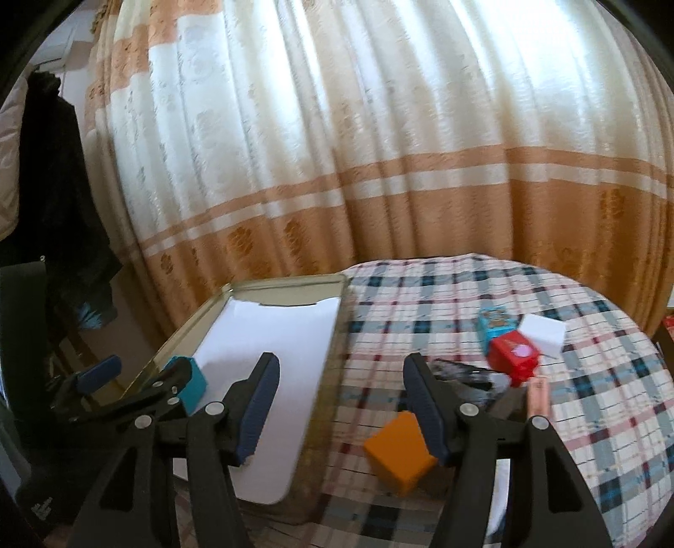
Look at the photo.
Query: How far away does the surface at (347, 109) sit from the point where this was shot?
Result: Roughly 40.3 centimetres.
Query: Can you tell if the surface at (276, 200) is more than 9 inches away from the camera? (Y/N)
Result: Y.
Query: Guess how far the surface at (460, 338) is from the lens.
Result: Depth: 25.3 centimetres.
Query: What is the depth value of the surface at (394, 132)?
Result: I'd estimate 39.4 centimetres.
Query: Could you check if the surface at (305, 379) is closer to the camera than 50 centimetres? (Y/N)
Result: Y.
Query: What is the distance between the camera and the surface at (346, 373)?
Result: 25.1 centimetres from the camera.
